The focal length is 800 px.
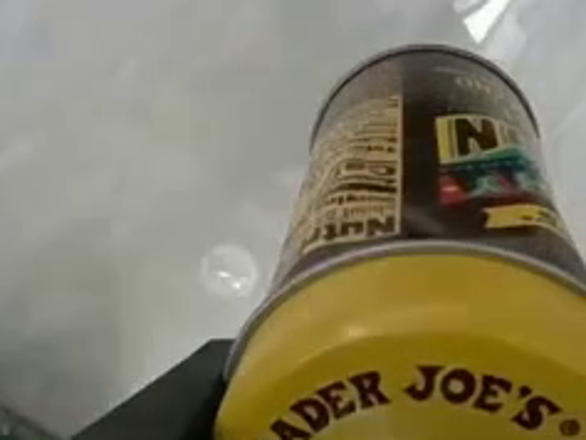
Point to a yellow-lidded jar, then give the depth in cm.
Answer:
(446, 436), 7.0 cm

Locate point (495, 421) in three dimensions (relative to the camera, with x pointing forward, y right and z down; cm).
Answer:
(6.8, 1.8, 1.8)

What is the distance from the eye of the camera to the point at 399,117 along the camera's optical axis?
4.56 inches

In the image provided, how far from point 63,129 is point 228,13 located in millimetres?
63

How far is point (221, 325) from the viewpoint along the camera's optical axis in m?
0.27

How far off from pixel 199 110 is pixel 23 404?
119 mm

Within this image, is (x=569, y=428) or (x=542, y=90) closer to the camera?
(x=569, y=428)

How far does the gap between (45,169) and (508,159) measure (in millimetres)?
191

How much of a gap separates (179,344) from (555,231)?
7.92 inches

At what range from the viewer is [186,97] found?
252 millimetres

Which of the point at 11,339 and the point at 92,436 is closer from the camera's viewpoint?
the point at 92,436

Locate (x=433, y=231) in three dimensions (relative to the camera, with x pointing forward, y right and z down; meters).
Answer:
(0.078, 0.014, 0.001)

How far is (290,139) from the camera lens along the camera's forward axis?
0.830 feet

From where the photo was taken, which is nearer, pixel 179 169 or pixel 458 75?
pixel 458 75

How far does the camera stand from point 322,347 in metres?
0.07

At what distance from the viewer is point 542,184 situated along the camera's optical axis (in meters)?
0.10

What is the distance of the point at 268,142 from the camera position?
0.832ft

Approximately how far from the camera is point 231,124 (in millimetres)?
253
